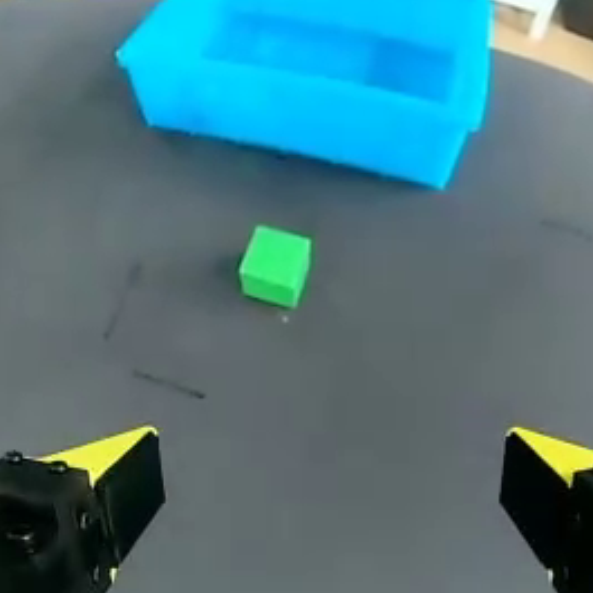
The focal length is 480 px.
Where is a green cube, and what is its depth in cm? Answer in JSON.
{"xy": [278, 262], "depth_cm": 24.3}
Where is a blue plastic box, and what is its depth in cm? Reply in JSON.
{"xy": [287, 121], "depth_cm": 28.0}
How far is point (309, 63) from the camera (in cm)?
35.1
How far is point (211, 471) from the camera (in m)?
0.22
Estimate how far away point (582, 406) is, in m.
0.24
